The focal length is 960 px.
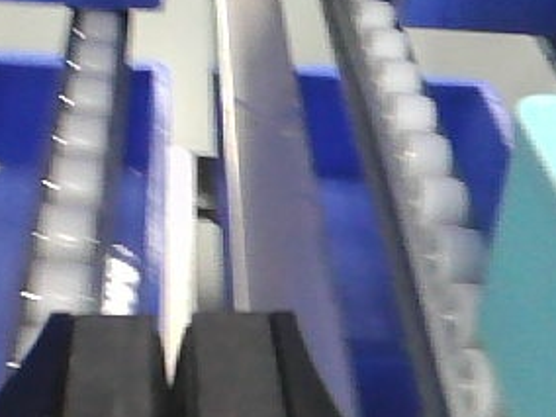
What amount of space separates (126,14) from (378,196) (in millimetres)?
183

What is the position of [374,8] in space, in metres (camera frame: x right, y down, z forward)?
(0.059, -0.122, 0.596)

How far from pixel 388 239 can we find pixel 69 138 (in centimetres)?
17.0

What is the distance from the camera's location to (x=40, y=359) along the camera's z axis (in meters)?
0.11

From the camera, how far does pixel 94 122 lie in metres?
0.48

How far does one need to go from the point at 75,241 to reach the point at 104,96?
10.7cm

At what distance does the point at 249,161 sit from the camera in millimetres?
424

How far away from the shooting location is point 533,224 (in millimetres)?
352

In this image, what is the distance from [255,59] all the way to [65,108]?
10.0 cm

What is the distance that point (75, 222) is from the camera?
1.395ft

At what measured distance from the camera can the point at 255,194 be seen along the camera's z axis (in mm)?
408

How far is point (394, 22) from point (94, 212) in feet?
0.83

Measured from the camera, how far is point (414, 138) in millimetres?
509

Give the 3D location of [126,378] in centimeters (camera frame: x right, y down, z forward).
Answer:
(-1.6, 1.8, 10.5)

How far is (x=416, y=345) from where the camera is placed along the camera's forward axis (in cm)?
44.2

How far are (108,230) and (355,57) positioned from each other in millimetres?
214

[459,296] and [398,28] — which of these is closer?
[459,296]

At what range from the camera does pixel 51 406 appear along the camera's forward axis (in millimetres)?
99

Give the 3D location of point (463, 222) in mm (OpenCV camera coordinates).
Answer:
(86, 6, 479)
